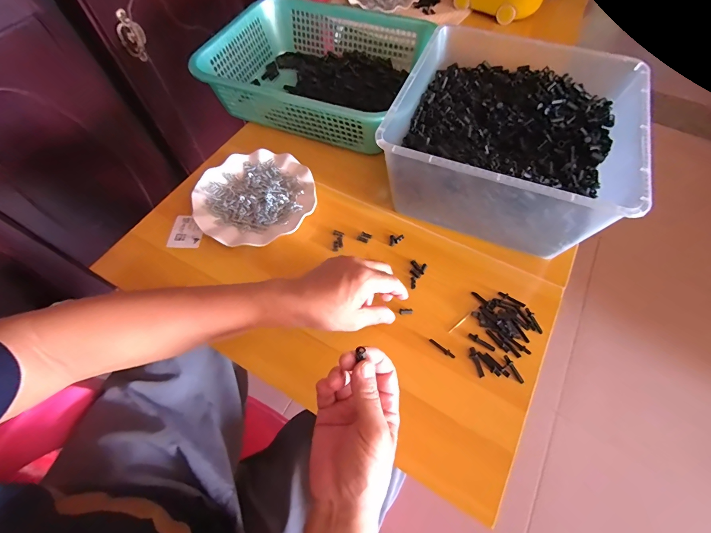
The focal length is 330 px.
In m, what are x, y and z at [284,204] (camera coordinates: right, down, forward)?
(-0.108, -0.094, 0.500)

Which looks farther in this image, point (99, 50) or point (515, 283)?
point (99, 50)

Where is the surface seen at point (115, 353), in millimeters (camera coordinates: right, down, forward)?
(-230, 83, 315)

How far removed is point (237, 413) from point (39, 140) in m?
0.697

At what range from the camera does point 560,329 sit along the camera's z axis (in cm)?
89.9

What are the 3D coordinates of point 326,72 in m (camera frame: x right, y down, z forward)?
(-0.058, -0.385, 0.652)

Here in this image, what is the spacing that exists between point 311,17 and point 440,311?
2.107 ft

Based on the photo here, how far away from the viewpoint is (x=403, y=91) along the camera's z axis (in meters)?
0.433

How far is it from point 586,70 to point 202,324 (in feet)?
2.044

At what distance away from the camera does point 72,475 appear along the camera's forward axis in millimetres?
406

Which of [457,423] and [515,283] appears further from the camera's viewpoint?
[515,283]

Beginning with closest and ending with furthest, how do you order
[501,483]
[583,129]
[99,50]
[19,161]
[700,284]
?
[501,483]
[583,129]
[99,50]
[19,161]
[700,284]

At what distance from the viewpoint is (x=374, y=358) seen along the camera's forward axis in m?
0.305

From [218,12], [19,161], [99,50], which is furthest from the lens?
[218,12]

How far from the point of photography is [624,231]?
1201 millimetres

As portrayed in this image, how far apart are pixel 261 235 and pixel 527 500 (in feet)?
2.737

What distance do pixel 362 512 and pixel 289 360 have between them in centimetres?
24.4

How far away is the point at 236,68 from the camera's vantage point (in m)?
0.636

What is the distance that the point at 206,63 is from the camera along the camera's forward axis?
0.572 m

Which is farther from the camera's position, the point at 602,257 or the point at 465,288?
the point at 602,257

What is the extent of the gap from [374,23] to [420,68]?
25.7cm

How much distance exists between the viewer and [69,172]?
754mm

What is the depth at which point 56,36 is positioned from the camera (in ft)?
1.859
